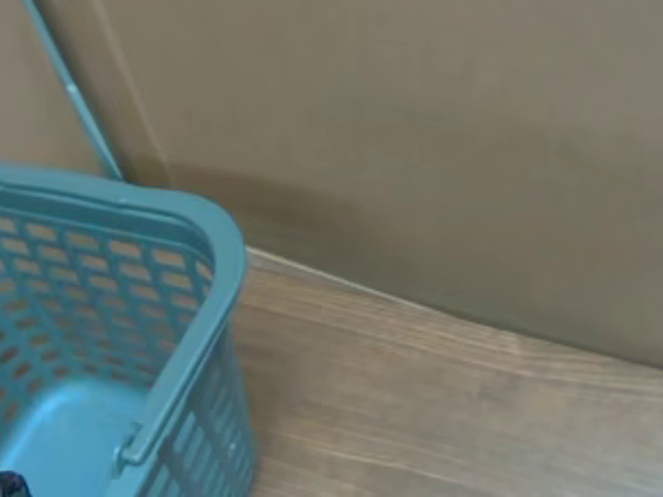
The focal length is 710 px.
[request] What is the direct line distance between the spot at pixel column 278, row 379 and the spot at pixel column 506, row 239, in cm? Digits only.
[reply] 25.9
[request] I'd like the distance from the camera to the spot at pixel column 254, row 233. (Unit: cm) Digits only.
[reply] 83.3
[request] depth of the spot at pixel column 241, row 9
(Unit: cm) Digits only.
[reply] 59.1
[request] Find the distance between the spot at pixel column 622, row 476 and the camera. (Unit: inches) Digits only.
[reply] 23.2
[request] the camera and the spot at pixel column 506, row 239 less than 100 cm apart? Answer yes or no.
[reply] Yes.
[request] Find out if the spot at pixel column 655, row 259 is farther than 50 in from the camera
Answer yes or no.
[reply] No.
